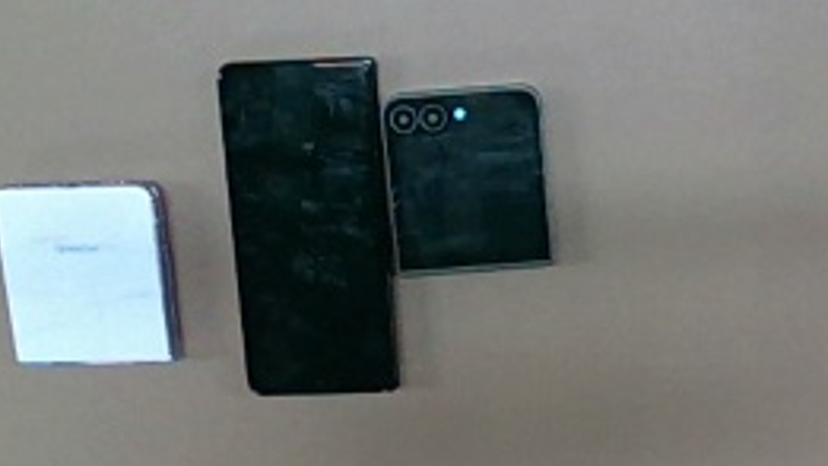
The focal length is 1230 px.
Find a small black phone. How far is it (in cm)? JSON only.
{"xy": [467, 185], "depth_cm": 56.6}
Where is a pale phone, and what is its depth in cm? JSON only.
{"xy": [87, 274], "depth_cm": 56.4}
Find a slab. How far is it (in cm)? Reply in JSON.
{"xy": [309, 226], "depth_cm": 56.7}
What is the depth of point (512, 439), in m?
0.604
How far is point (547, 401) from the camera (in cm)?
59.9
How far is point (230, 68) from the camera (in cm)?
54.9
